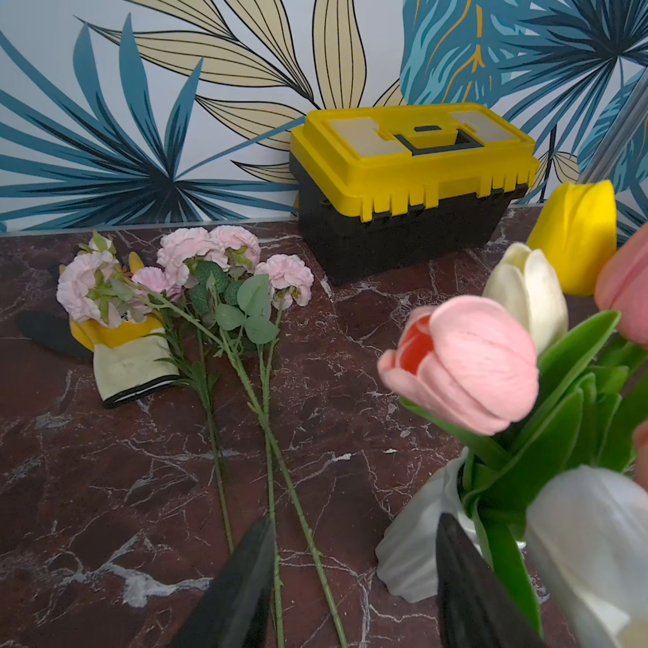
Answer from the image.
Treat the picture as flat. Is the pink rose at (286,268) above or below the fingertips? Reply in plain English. The pink rose at (286,268) appears above the fingertips in the picture.
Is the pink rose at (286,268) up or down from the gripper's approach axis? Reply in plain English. In gripper coordinates, pointing straight at the pink rose at (286,268) requires the gripper to move down.
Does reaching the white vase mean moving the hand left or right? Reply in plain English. From the hand's current position, the white vase is to the right.
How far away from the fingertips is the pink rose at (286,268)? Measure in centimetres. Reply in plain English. The separation between the fingertips and the pink rose at (286,268) measures 41.5 cm.
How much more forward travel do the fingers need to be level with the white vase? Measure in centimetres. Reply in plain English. In the pointing direction, the distance still to close between the jaws and the white vase is 9.7 cm.
